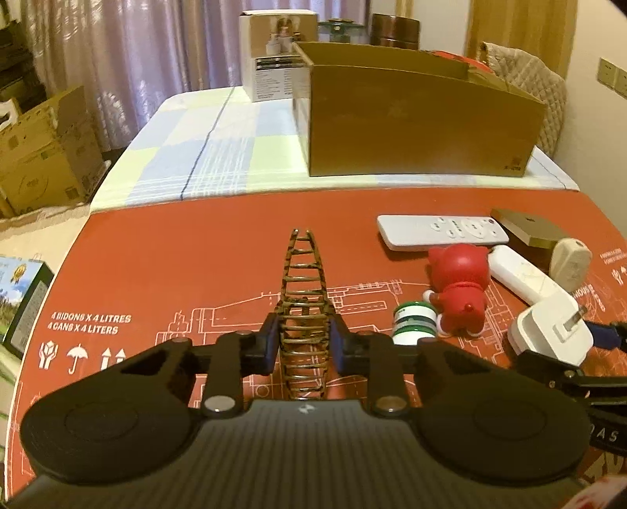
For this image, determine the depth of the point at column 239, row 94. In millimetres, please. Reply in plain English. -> That's 545 millimetres.
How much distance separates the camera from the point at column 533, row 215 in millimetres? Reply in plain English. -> Close to 270 millimetres.
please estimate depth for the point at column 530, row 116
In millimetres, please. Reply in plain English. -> Maybe 269 millimetres.
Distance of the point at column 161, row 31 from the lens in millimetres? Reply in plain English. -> I'd say 979 millimetres.
